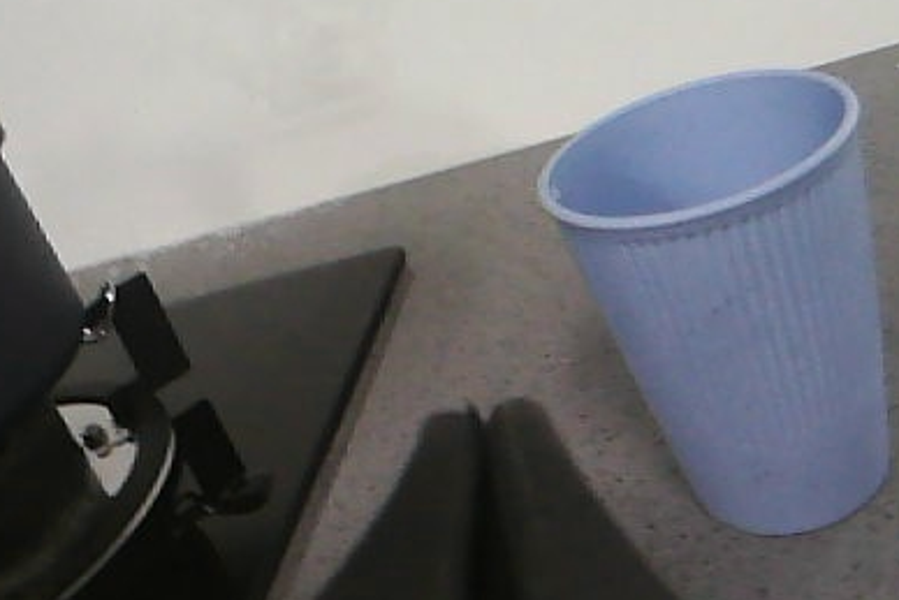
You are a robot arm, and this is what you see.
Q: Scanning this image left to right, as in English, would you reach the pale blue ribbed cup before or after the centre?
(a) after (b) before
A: a
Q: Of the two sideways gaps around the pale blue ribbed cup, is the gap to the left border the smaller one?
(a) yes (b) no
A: b
